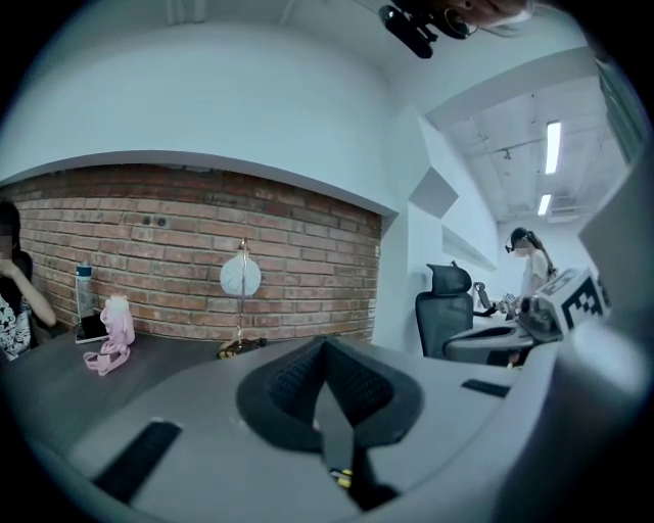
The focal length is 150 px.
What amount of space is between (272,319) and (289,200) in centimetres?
51.7

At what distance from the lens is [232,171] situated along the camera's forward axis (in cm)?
48.7

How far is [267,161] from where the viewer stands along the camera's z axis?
468 mm

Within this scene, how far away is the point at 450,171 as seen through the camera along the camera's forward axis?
0.721 metres

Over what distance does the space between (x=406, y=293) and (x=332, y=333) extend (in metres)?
0.416

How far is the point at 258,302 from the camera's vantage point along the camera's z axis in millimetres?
579

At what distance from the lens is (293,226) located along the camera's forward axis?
65.7cm

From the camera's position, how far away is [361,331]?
0.815 metres

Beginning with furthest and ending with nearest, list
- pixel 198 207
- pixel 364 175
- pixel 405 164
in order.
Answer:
pixel 405 164 > pixel 364 175 > pixel 198 207

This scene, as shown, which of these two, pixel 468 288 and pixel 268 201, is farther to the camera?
pixel 468 288

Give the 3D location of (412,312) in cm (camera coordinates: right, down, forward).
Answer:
(44.6, 26.5, 72.0)

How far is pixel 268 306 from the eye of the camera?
1.960 ft

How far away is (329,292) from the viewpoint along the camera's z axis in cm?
73.0

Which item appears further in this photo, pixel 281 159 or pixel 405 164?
pixel 405 164

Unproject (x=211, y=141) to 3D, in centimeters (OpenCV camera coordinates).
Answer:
(-39.3, -40.9, 37.3)

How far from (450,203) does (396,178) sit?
1.333 feet

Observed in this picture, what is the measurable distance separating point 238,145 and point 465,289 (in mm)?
1251

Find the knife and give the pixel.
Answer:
(345, 477)
